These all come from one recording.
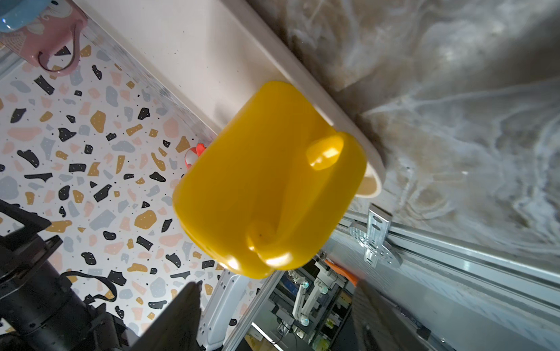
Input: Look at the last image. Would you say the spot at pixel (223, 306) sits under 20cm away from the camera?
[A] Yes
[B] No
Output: [B]
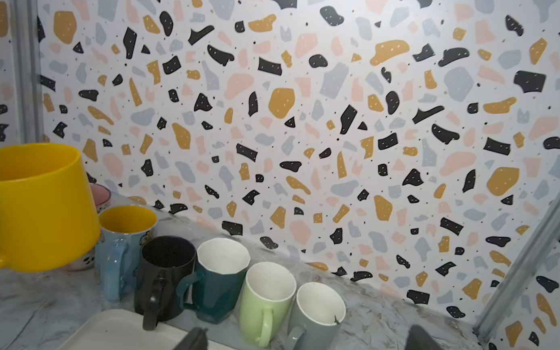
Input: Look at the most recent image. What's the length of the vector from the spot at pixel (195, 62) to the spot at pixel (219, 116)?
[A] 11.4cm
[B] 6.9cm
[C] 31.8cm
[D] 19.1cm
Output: [A]
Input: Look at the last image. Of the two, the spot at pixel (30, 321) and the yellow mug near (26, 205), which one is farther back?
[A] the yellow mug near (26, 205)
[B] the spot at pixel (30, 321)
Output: [B]
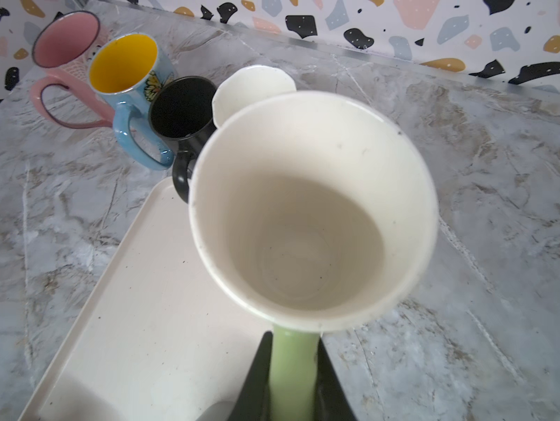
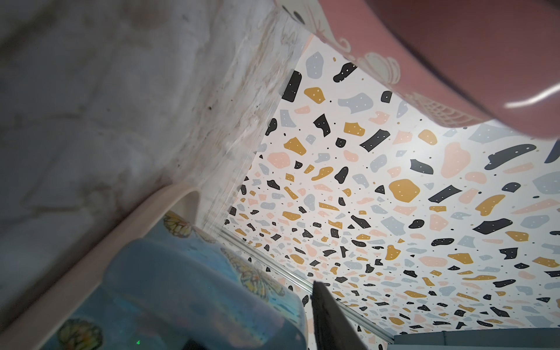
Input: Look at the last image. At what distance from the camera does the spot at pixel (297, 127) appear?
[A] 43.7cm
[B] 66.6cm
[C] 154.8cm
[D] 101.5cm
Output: [A]
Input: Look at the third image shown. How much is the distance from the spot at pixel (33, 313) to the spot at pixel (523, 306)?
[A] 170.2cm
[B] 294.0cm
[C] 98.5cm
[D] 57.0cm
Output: [D]
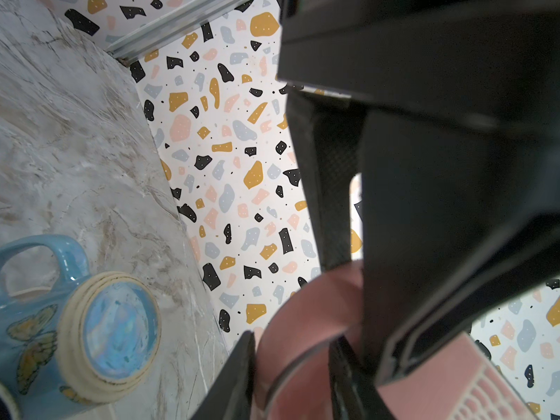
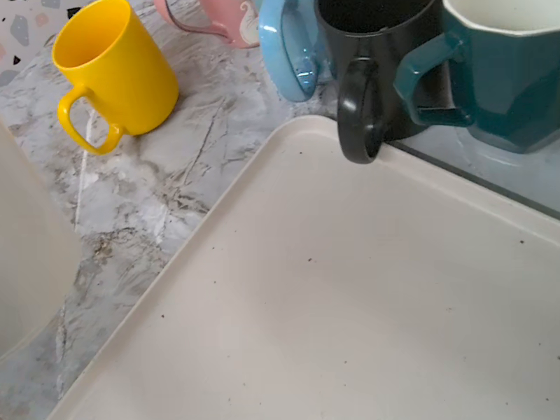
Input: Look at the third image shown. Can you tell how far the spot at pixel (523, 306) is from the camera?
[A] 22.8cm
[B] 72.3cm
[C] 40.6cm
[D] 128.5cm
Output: [A]
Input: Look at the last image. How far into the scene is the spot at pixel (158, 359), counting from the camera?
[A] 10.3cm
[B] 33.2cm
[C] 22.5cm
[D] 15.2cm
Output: [B]
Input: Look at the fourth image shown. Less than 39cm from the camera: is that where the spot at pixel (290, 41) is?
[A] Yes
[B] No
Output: [A]
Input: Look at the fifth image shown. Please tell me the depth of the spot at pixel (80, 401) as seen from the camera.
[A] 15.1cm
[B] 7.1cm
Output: [A]
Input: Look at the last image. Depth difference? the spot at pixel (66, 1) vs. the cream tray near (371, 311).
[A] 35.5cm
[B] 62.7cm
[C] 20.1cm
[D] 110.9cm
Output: [A]
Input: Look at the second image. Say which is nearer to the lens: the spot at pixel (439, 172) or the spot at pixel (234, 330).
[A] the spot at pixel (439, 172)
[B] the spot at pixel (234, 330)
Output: [B]
